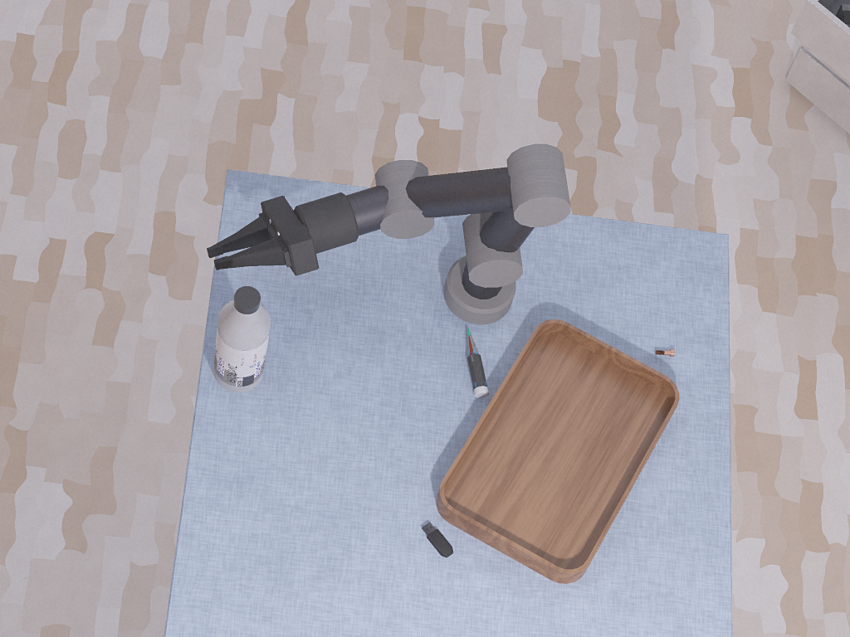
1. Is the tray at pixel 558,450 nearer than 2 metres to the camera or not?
No.
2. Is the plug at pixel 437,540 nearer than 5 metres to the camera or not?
Yes.
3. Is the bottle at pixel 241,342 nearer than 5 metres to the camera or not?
Yes.
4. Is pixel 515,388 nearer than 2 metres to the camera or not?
No.
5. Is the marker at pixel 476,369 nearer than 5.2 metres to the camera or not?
Yes.
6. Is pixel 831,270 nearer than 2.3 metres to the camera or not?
No.
